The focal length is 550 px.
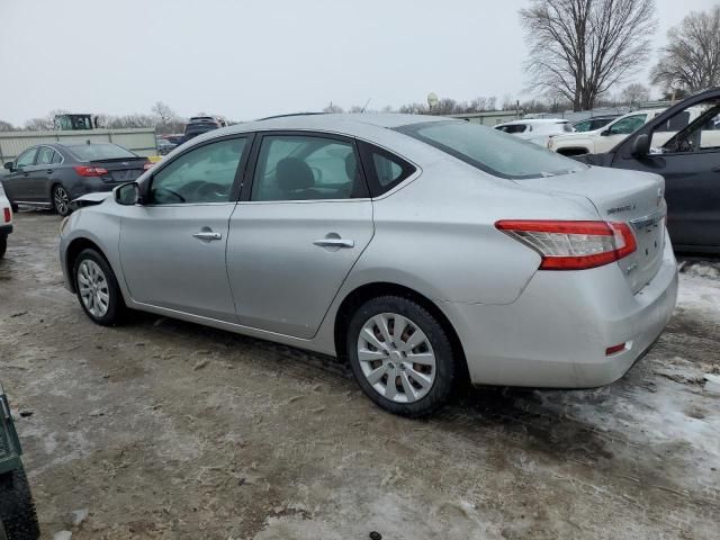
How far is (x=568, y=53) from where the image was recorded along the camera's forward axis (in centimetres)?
4541

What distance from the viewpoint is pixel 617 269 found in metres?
2.42

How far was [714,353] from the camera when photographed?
3648mm

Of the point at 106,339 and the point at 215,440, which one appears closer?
the point at 215,440

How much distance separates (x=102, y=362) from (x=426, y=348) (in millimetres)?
2449

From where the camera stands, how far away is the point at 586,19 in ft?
143

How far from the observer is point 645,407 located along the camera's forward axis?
118 inches

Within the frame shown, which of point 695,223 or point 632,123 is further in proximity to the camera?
point 632,123

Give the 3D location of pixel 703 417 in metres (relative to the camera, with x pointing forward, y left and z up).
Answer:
(2.87, -1.78, -0.77)

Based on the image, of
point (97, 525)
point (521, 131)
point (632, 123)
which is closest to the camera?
point (97, 525)

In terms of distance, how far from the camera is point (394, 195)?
2822 mm

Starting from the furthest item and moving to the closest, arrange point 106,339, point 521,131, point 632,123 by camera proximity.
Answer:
point 521,131
point 632,123
point 106,339

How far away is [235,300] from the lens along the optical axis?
3.50 metres

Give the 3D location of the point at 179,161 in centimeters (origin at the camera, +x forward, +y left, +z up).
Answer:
(389, 127, 76)

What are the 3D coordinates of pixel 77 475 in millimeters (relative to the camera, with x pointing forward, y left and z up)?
(2631, 1342, -974)

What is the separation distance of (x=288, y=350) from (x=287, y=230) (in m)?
1.16

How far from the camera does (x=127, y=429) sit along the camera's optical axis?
3.03 m

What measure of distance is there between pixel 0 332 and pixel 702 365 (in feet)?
17.4

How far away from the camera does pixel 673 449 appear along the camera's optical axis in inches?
103

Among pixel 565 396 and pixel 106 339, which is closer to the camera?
pixel 565 396

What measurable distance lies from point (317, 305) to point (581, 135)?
10536 millimetres

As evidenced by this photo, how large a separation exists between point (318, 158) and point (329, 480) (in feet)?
5.70

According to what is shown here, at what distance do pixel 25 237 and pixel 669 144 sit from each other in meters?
9.44
